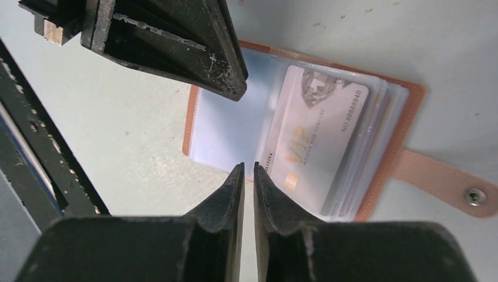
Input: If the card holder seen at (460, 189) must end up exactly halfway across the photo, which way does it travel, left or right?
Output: left
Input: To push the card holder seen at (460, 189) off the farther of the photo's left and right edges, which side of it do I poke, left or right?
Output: right
